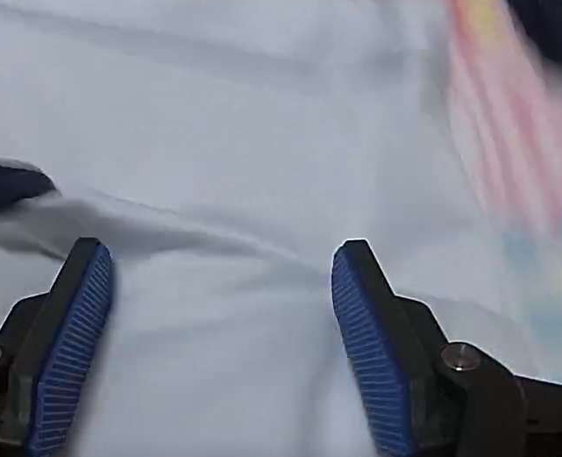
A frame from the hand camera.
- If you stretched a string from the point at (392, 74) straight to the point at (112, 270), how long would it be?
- 121 mm
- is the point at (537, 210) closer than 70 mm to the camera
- No
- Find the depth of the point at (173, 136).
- 147 mm
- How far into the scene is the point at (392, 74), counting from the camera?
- 184 mm
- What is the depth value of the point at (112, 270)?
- 116 mm
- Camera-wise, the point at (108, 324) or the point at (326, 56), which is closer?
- The point at (108, 324)
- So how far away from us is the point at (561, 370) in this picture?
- 121 mm
